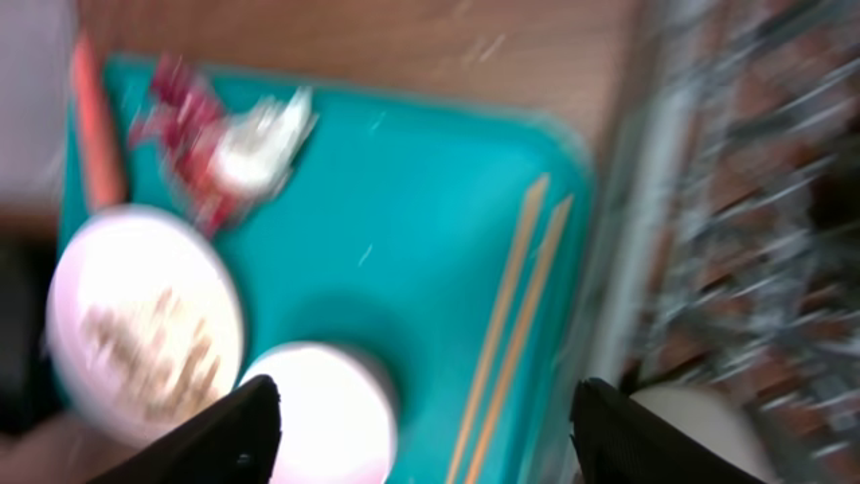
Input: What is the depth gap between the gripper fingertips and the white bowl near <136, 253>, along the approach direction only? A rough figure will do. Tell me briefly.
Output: That'd be 246 mm.
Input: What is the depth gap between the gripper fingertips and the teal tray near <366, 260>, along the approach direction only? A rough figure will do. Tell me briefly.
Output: That'd be 216 mm.
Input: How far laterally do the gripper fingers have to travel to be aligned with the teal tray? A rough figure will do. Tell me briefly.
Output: Probably 46 mm to the left.
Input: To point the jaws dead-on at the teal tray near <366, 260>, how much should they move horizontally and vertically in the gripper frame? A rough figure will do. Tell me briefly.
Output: You'd move 46 mm to the left and 76 mm down.
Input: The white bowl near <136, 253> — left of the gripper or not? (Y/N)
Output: Y
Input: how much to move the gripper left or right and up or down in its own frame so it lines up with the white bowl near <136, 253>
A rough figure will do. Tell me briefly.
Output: It's 241 mm to the left and 87 mm down.
